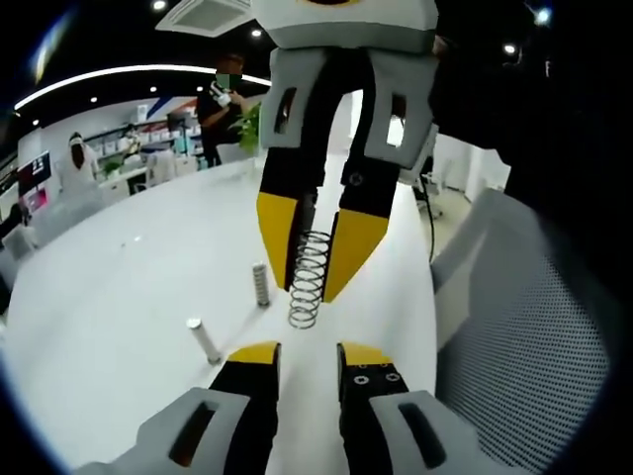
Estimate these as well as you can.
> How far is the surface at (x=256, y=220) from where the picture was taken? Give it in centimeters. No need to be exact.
around 45 centimetres
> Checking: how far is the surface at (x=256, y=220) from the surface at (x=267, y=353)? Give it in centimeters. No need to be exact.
around 39 centimetres
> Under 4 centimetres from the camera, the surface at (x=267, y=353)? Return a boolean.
false
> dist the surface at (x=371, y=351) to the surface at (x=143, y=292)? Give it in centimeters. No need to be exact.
around 31 centimetres
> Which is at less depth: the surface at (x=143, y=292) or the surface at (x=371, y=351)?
the surface at (x=371, y=351)
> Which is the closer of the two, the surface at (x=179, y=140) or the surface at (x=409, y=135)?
the surface at (x=409, y=135)
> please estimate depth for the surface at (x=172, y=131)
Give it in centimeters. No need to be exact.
around 273 centimetres
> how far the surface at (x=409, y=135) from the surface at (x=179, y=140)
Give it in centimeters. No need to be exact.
around 431 centimetres
